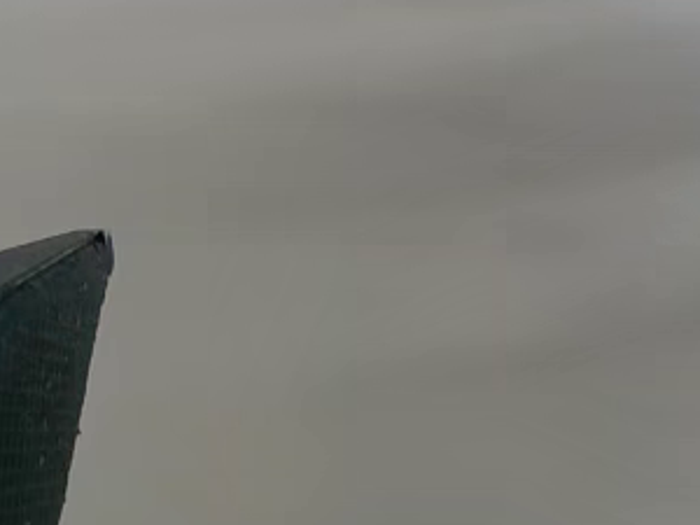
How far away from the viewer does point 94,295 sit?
9.8 cm
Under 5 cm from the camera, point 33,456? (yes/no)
No
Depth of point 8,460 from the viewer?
7.3 cm
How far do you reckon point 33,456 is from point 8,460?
0.5 cm
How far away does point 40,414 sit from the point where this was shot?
8.0 cm
